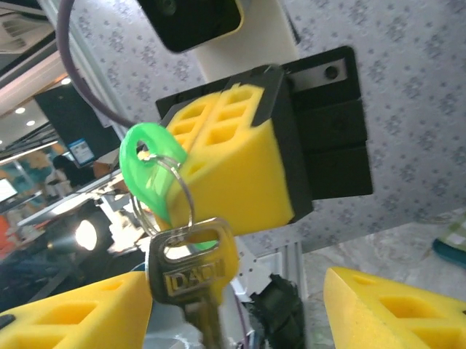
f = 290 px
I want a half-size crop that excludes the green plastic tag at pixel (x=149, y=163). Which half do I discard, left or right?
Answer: Left.
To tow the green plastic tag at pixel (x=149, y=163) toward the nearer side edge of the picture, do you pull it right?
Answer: No.
